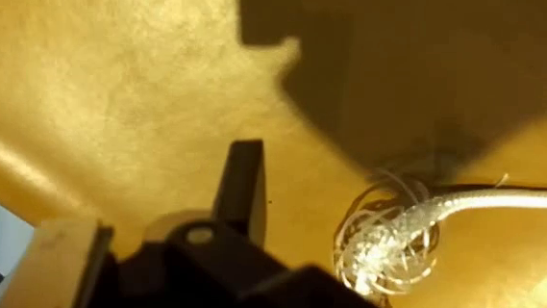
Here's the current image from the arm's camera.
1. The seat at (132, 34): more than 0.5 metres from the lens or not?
no
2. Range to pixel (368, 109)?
0.245 metres
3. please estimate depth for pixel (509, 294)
0.260 metres
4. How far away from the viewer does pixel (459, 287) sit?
0.266 metres
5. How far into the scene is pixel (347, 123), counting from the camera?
0.249 metres
